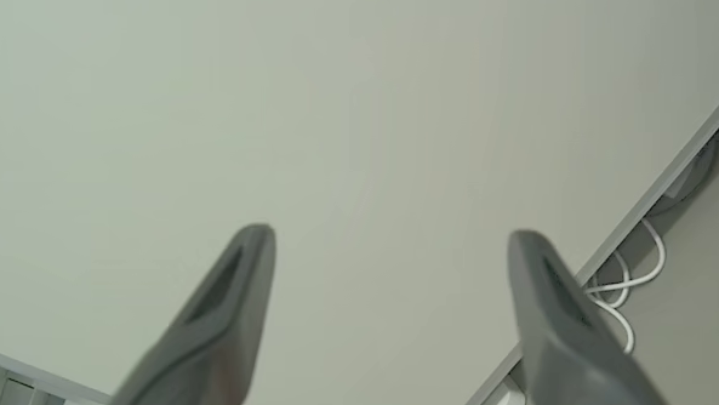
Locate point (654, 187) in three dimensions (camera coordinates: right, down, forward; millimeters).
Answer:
(379, -20, 740)

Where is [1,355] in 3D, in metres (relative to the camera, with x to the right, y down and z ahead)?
(-0.525, 0.226, 0.888)

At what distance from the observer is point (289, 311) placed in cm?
83.9

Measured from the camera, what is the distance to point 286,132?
2.353 ft

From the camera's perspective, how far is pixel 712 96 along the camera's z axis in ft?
2.240

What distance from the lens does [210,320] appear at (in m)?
0.086

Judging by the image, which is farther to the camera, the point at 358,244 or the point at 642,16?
the point at 358,244

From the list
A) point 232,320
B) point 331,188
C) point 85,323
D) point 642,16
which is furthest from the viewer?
point 85,323

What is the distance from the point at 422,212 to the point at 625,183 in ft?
0.859

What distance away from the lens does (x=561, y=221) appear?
2.503 ft

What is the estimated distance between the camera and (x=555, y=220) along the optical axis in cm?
76.2

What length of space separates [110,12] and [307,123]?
0.788 ft

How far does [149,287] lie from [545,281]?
31.88 inches

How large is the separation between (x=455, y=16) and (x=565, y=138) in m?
0.203

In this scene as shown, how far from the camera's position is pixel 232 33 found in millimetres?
665

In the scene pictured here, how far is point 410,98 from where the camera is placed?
2.274ft

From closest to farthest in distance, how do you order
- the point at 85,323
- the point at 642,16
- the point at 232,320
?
1. the point at 232,320
2. the point at 642,16
3. the point at 85,323

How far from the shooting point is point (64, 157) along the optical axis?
2.421 feet

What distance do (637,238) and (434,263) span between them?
307mm

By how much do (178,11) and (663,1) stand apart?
0.531m

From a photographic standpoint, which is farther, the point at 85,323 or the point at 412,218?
the point at 85,323

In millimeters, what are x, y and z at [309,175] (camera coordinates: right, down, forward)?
(-61, -34, 743)
